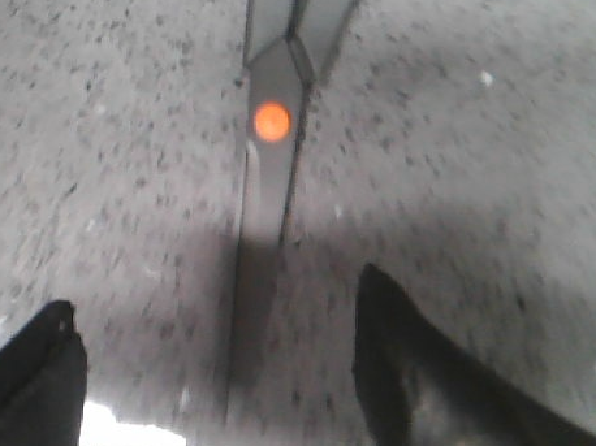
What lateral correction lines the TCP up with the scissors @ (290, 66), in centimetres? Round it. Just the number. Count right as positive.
2
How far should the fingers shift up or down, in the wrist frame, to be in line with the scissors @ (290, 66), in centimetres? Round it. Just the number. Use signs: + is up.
3
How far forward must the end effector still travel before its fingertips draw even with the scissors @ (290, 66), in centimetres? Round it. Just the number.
8
